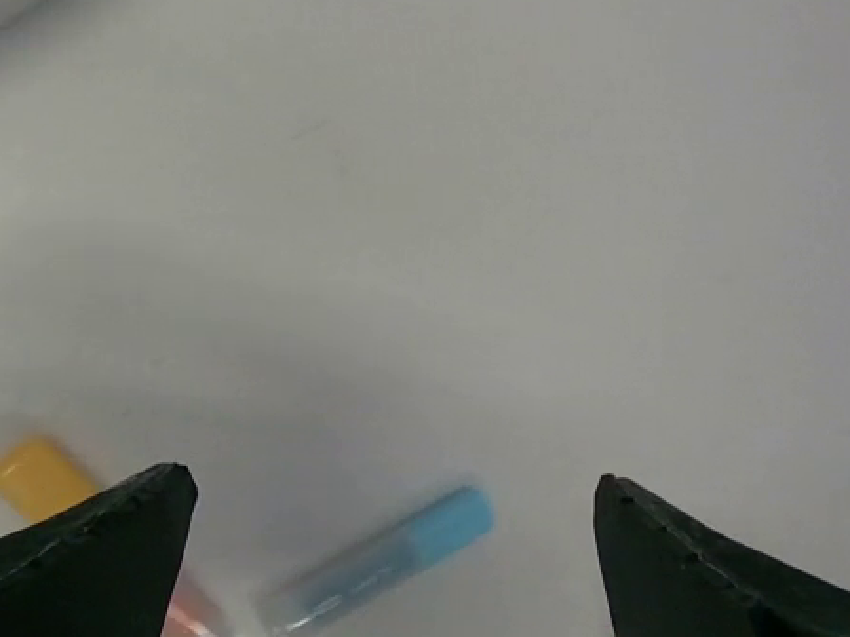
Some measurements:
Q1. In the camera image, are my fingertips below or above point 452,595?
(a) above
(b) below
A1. a

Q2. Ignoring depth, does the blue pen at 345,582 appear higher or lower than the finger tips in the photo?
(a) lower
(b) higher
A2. a

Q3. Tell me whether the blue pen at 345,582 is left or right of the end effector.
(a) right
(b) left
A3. b

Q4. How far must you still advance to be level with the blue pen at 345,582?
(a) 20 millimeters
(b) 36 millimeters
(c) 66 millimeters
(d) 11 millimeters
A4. c

